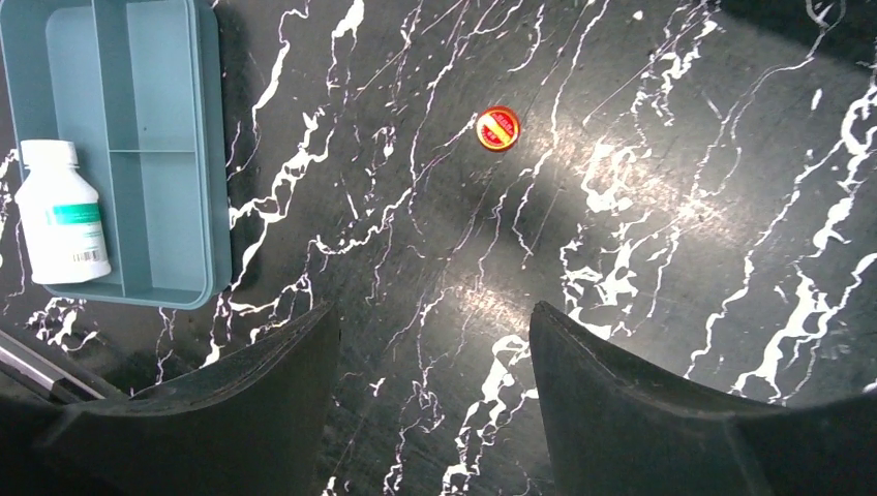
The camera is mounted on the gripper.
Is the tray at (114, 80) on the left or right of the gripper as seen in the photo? Left
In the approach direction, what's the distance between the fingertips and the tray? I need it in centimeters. 21.5 centimetres
